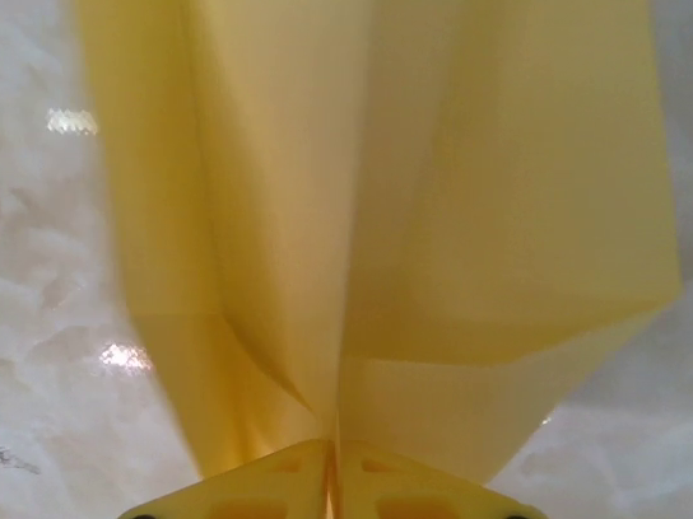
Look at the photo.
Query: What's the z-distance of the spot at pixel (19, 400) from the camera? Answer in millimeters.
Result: About 124 mm.
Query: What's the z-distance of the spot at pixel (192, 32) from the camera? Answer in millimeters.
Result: About 93 mm.
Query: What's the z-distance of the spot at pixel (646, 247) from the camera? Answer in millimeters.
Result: About 95 mm.
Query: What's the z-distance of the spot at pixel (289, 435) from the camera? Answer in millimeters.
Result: About 110 mm.
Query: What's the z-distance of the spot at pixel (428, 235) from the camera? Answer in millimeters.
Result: About 97 mm.
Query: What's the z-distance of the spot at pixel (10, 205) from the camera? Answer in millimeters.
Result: About 108 mm.
